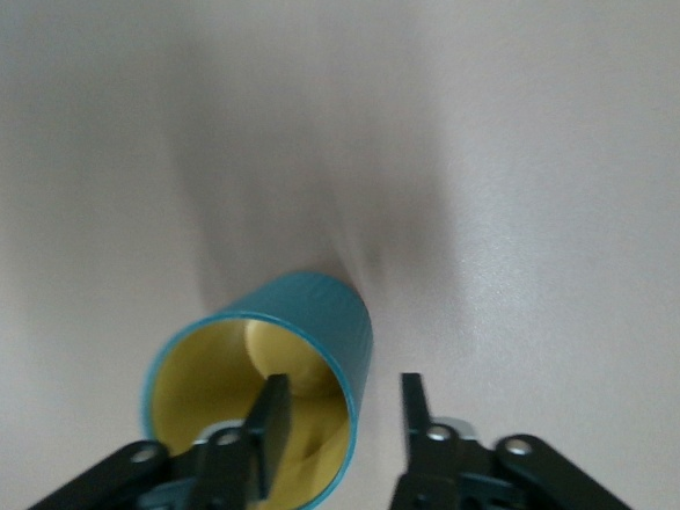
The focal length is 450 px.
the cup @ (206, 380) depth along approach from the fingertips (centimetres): 4
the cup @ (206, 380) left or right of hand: left
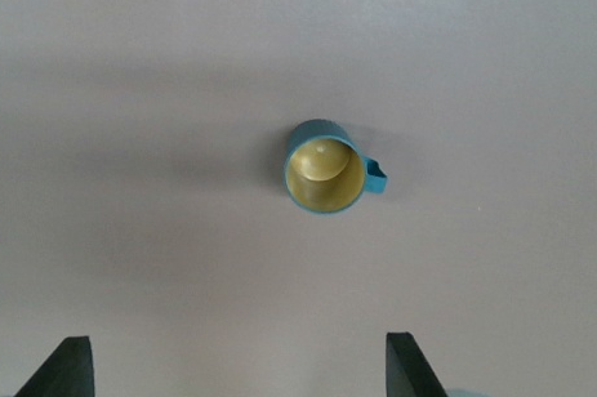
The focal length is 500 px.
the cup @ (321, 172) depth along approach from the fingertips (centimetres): 42
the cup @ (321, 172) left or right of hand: right
